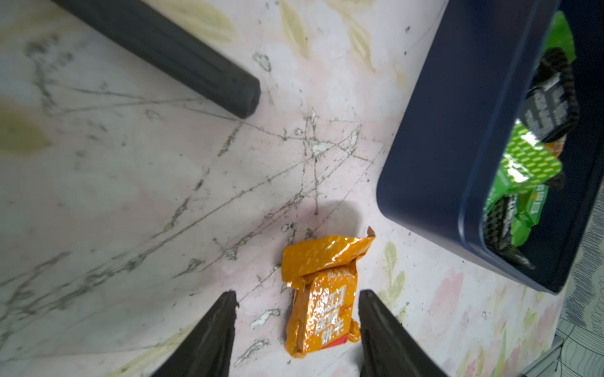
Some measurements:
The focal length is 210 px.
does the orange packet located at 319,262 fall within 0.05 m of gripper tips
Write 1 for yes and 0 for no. 1
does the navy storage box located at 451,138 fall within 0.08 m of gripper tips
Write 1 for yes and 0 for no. 0
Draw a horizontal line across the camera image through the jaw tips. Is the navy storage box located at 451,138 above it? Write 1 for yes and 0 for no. 1
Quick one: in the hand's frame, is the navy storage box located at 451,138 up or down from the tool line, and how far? 0.057 m up
